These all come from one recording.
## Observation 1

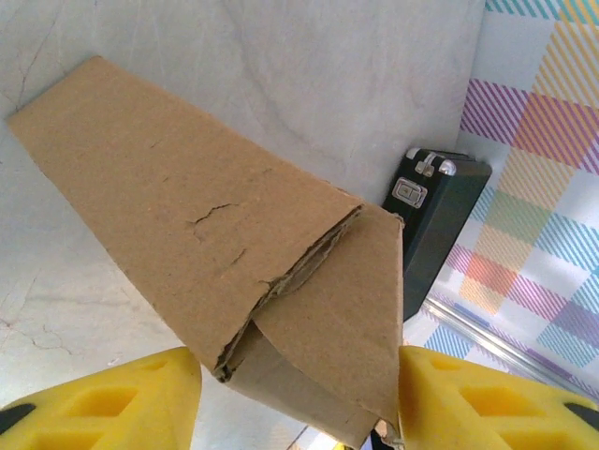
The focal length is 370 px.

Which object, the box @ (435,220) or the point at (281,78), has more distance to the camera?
box @ (435,220)
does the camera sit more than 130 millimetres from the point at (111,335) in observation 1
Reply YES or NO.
YES.
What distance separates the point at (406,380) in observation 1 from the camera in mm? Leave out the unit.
77
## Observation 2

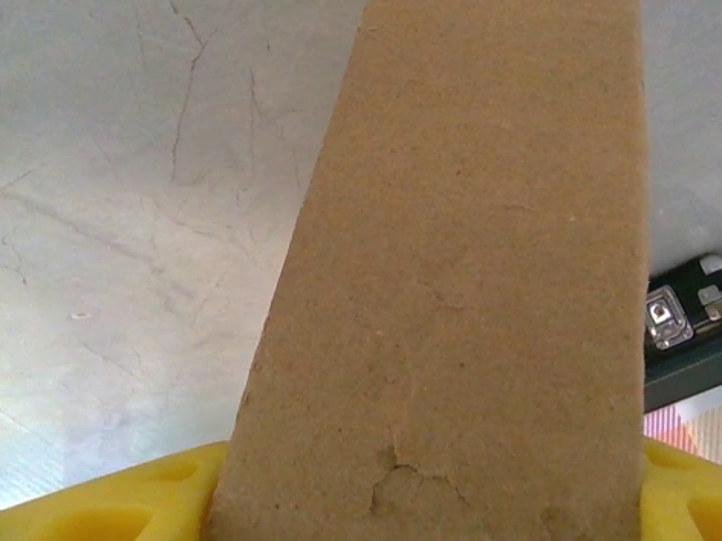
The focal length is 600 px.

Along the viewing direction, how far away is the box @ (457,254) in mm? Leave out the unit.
82
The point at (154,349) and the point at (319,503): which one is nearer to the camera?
point at (319,503)
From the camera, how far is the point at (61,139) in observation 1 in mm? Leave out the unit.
138
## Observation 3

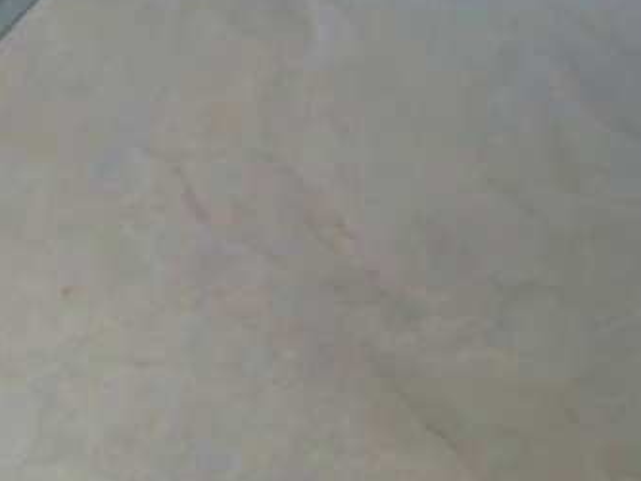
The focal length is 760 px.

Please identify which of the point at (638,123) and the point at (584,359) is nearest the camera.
point at (584,359)
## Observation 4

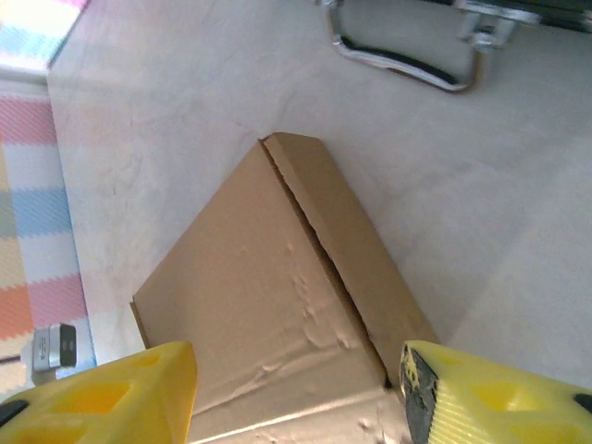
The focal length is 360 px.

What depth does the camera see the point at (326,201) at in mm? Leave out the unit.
217
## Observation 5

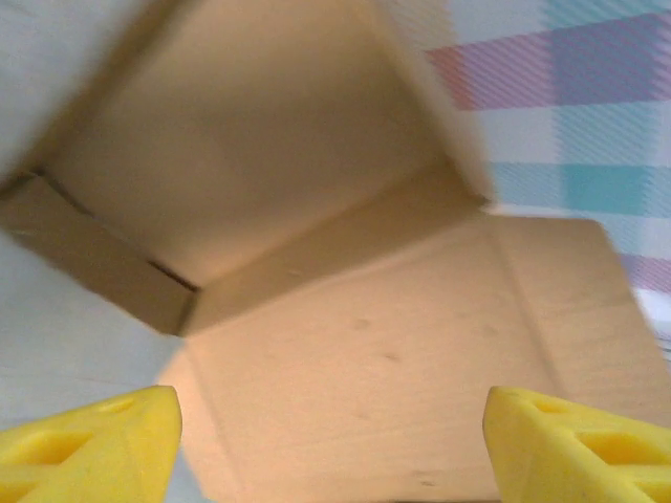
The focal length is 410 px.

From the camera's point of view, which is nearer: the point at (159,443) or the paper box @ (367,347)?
point at (159,443)
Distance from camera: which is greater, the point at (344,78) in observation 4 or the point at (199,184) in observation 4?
point at (199,184) in observation 4
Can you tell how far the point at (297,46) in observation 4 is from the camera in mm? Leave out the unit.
263
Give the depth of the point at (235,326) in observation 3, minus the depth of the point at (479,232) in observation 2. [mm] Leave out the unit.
144
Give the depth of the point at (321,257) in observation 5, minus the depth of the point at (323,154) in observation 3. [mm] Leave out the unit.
50
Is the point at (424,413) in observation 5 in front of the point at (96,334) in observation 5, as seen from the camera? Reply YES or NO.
YES.
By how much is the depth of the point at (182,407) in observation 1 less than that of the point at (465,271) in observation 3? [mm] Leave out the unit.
172
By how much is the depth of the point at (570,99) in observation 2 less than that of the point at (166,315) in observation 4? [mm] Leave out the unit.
245
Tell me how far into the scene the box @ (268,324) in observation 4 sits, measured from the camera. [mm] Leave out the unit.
236
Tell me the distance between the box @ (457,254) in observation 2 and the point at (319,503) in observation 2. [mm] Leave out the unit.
36
